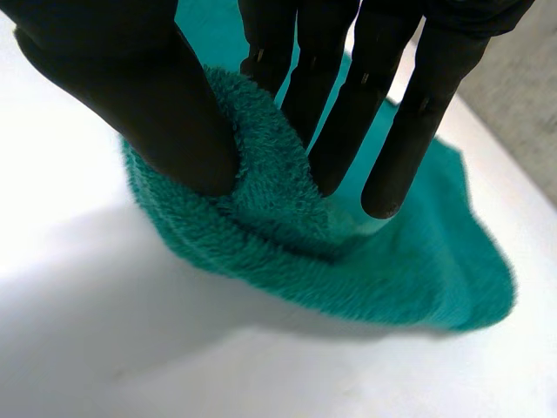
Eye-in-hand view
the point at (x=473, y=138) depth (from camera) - 53.7 cm.
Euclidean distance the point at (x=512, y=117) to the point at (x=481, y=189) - 19.3 cm.
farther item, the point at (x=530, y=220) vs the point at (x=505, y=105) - The point at (x=505, y=105).
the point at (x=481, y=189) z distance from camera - 45.8 cm.
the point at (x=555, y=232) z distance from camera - 49.2 cm.
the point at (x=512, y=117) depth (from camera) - 55.8 cm.
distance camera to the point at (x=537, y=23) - 51.0 cm.
